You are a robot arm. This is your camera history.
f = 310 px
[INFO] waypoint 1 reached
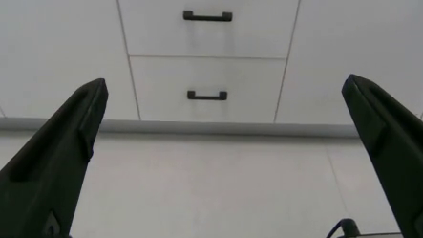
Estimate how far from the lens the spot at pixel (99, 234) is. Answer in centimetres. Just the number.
74.5

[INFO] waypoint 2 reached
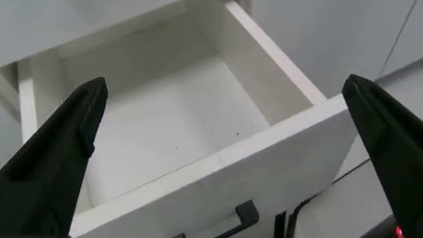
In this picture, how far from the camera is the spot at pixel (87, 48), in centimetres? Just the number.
60.9

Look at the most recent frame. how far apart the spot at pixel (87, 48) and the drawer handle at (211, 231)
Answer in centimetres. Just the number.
43.8

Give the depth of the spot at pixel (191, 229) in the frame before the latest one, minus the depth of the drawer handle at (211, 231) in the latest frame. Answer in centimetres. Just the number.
38.9

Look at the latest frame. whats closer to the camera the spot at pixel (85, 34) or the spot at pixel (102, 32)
spot at pixel (85, 34)

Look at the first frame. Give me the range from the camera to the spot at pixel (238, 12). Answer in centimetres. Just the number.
64.6

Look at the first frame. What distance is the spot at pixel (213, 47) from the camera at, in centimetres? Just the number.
70.0

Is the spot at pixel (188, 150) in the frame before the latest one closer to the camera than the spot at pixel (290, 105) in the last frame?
No

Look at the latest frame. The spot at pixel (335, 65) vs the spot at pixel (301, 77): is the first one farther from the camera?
Yes

